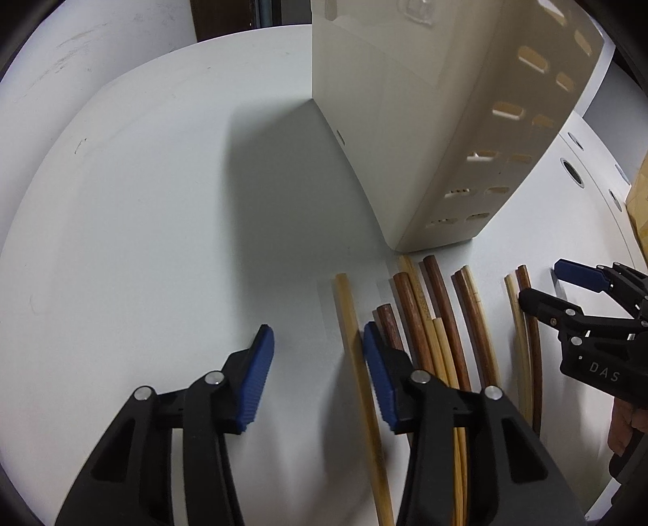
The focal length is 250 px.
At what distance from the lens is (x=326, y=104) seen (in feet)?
0.548

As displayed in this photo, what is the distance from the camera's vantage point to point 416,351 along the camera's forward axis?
117 millimetres

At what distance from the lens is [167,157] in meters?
0.166

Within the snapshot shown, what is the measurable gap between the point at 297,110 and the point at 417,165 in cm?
15.5

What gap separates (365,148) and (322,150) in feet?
0.169

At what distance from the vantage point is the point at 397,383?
0.072 m

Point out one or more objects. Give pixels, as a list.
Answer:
- cardboard box (639, 202)

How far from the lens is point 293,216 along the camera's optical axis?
14.8 cm

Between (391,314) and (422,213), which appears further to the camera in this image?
(391,314)

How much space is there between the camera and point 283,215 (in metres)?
0.148

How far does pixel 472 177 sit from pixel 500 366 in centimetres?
11.4

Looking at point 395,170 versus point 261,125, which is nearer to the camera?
point 395,170

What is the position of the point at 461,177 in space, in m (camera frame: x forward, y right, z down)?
(0.080, 0.055, -0.036)

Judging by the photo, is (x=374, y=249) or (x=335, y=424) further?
(x=374, y=249)

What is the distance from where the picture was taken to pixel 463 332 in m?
0.124

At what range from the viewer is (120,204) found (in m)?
0.150

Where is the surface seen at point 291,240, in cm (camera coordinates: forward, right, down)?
(14.3, -1.7, -1.8)

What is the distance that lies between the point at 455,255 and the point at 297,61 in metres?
0.299
